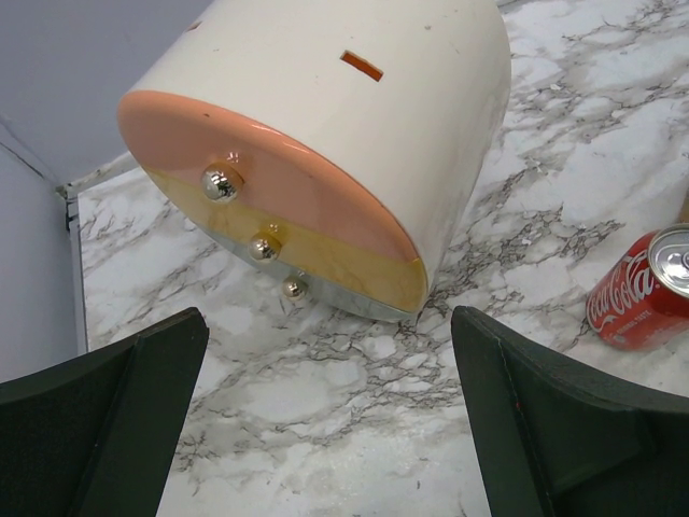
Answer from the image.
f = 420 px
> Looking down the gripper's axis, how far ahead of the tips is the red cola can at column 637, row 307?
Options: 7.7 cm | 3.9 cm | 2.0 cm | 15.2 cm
7.7 cm
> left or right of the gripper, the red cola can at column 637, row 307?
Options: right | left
right
